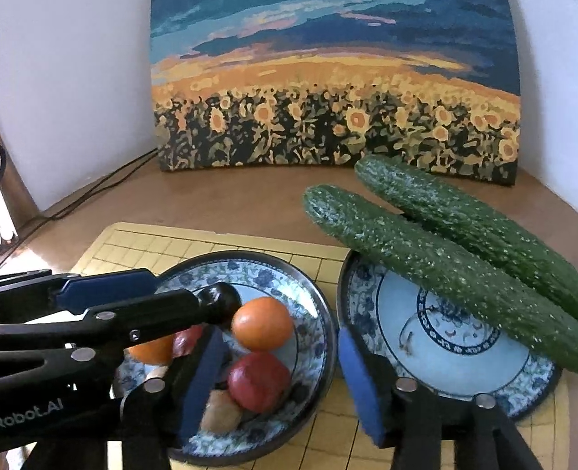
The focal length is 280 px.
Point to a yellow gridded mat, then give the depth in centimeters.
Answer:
[327,462], 10.4 centimeters

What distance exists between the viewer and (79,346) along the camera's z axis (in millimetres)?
63

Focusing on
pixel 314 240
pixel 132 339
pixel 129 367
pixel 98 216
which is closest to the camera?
pixel 132 339

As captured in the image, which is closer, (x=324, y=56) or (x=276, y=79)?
(x=324, y=56)

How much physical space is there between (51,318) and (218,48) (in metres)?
0.353

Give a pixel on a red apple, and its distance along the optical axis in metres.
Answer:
[259, 380], 0.115 metres

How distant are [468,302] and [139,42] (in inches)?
20.56

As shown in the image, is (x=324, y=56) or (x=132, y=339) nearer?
(x=132, y=339)

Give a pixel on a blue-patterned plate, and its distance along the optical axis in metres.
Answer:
[308, 312], 0.165 metres

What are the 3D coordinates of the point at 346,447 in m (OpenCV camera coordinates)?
(0.030, 0.107, 0.109)

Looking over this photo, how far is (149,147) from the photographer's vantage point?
0.425 metres

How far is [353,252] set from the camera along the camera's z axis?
18.4cm

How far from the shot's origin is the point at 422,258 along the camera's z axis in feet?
0.463

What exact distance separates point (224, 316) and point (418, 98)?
29.5 centimetres

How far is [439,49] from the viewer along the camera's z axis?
9.14 inches

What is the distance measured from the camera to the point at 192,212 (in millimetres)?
285

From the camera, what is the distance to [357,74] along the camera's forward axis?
27.0 centimetres

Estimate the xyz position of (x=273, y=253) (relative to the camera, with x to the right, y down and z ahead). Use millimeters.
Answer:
(-12, 15, 220)

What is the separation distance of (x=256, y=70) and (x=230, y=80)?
0.114 ft

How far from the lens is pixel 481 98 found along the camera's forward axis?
0.241 meters
